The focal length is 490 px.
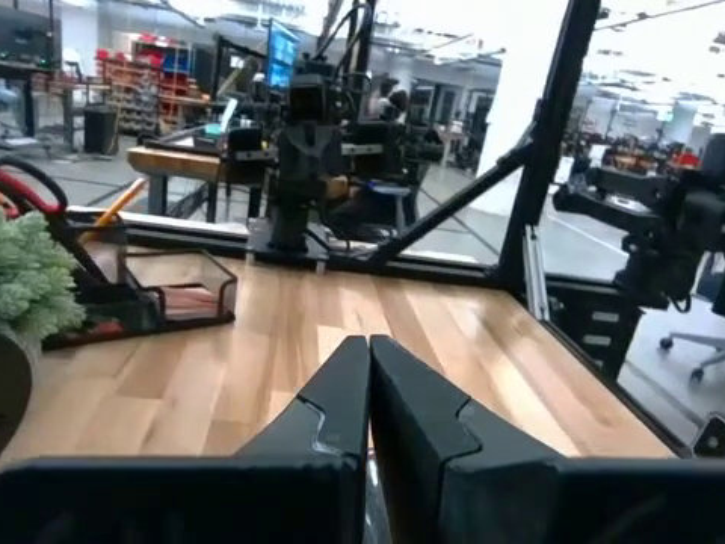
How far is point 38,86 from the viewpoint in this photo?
478.0 centimetres

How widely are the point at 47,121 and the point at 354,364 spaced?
616.8cm

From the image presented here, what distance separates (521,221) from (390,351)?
72.5 centimetres

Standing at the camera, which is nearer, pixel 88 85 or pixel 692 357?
pixel 692 357

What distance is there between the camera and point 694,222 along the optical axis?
2.529 ft

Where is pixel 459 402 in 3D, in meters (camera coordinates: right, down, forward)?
(0.014, 0.019, 0.073)

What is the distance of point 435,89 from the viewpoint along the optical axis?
477.6cm

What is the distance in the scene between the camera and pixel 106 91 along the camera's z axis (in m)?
4.94

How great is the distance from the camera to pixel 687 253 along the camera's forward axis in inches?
31.77

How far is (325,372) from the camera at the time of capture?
3.22 inches

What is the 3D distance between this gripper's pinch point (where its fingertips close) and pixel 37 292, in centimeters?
30.4

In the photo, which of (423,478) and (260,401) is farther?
(260,401)

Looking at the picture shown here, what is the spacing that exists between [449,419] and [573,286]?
32.69 inches

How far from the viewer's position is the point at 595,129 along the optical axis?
488.1 centimetres

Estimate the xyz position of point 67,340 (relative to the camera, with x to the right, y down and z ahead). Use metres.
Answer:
(-0.273, 0.064, 0.433)

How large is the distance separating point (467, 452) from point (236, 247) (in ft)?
2.38

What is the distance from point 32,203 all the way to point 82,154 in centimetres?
569.5

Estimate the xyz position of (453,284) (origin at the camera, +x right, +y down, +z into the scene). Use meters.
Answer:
(0.144, 0.021, 0.793)

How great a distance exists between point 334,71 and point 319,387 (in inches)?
23.71

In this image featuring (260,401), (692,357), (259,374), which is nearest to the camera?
(260,401)

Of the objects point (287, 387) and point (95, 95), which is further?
point (95, 95)

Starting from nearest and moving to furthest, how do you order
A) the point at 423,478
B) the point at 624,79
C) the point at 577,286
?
1. the point at 423,478
2. the point at 577,286
3. the point at 624,79

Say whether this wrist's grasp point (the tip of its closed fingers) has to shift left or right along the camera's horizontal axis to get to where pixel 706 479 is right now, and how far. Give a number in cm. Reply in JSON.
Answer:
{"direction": "right", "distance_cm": 2.1}

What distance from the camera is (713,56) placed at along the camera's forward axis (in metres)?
4.57

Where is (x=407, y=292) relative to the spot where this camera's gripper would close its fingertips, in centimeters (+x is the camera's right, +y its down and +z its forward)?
(6.1, 1.0, 61.5)

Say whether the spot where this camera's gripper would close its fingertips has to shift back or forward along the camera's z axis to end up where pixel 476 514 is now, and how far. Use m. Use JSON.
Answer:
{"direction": "back", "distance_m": 0.060}

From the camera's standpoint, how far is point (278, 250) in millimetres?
746
